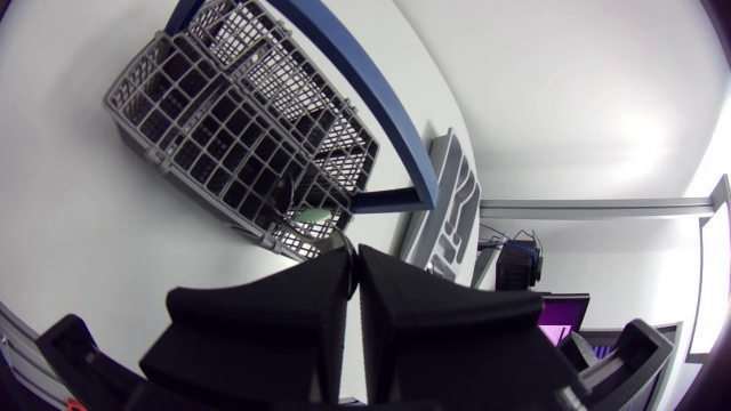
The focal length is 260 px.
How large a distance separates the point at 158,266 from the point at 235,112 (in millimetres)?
185

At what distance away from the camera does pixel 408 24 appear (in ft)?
1.935

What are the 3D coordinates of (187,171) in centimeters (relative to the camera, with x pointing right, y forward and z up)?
(-10.5, 13.9, 0.9)

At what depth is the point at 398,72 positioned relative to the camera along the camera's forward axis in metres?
0.533

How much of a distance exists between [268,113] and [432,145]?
51.3cm

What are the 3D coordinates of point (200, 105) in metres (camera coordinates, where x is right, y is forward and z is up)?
(-0.104, 0.146, 0.054)

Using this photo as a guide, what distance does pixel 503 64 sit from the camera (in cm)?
60.7

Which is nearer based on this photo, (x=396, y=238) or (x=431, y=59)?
(x=396, y=238)

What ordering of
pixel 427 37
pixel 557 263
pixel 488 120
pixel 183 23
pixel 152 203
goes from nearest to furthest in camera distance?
pixel 183 23 < pixel 152 203 < pixel 427 37 < pixel 488 120 < pixel 557 263

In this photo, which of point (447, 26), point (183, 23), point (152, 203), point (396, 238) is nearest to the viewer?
point (183, 23)

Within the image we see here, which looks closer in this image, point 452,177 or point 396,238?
point 396,238

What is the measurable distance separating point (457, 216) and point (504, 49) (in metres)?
0.499

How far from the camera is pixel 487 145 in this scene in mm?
954

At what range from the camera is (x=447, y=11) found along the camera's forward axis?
53.4cm

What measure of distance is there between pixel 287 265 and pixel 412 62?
547 mm

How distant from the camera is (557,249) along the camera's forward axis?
5.113 ft

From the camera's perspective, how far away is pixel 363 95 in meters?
0.117

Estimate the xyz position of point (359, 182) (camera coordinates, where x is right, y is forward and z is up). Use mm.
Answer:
(4, 257, 4)

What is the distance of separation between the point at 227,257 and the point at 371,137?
0.689 feet

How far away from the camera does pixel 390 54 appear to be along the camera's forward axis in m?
0.515

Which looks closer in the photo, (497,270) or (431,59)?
(431,59)

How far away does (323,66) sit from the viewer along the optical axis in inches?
14.86

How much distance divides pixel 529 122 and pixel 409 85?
0.524 meters
